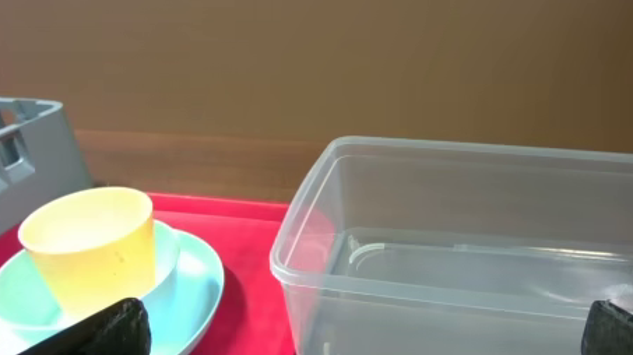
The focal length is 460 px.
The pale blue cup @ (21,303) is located 31cm from the end effector's fingertips.
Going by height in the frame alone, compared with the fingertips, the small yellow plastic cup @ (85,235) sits higher.
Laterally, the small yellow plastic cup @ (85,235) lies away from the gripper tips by 18cm left.
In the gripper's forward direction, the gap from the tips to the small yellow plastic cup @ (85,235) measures 17cm.
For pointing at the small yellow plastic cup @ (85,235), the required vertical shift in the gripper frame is down.
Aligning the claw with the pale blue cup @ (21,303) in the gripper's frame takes 23cm left and 14cm down.
